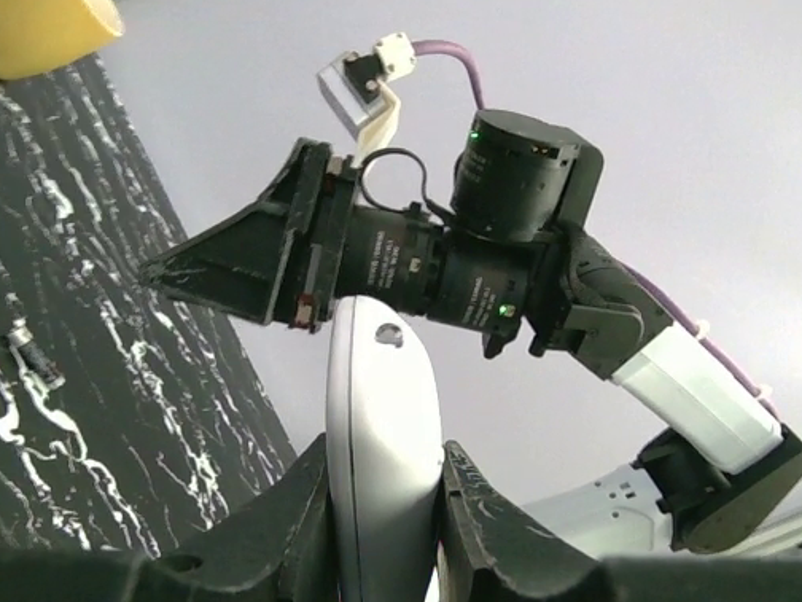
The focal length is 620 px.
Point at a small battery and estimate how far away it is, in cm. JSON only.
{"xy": [19, 340], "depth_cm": 37.4}
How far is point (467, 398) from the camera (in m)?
0.83
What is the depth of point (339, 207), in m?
0.33
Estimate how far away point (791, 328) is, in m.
0.79
